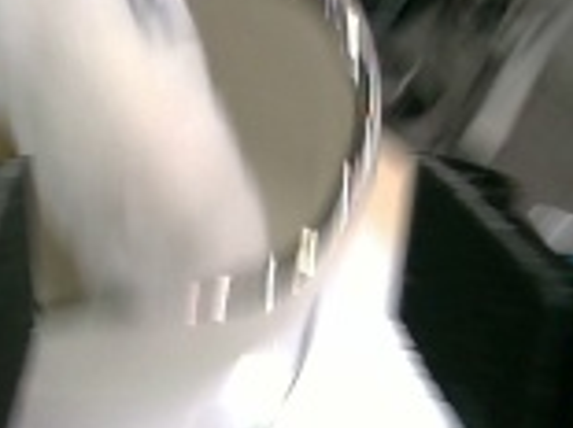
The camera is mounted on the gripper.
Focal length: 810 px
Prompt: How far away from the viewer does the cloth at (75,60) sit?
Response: 13.2 centimetres

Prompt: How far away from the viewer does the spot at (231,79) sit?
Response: 18.7 centimetres

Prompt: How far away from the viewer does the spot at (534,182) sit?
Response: 166.2 centimetres

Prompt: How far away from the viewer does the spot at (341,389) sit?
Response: 26.3 centimetres

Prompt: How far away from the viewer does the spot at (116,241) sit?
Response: 13.7 centimetres

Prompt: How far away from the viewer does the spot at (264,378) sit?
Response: 23.7 centimetres

